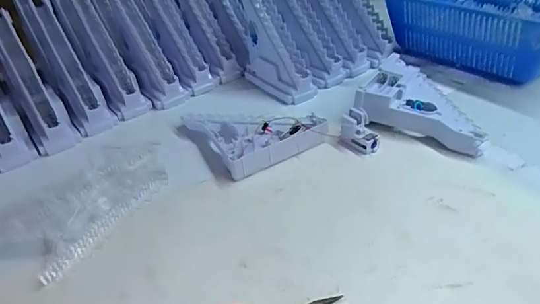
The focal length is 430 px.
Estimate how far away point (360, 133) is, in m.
0.500
